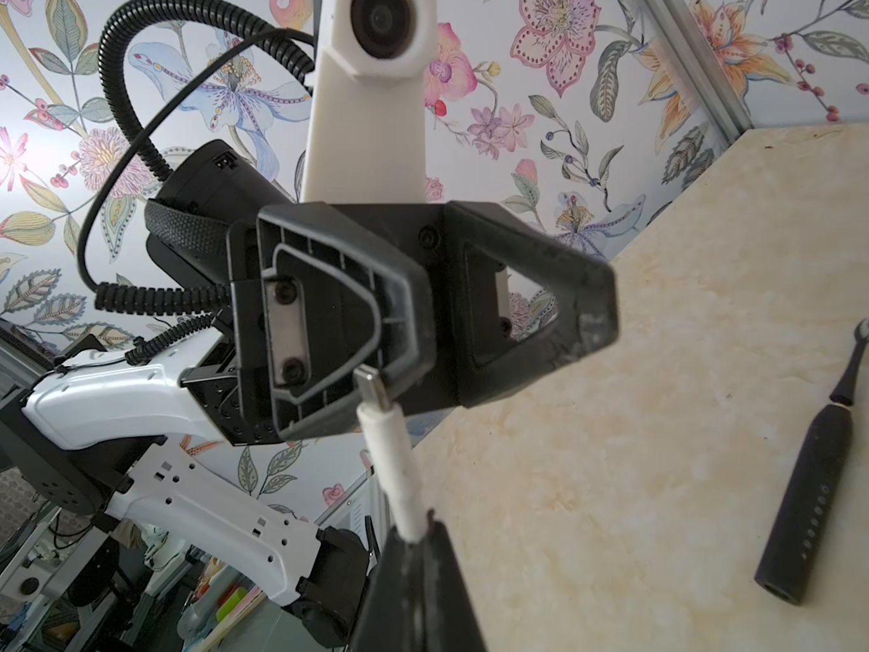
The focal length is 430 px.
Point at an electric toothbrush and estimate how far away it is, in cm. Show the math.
Location: (806, 479)
Endpoints: (776, 596), (864, 320)
Span in pixels = √((864 − 776)² + (596 − 320)²) = 290 px
True span ≈ 21.7 cm
Depth = focal length × true span ÷ span in pixels = 430 × 21.7 ÷ 290 = 32.2 cm
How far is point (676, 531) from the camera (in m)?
0.36
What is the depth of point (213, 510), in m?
0.40
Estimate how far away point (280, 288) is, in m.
0.11
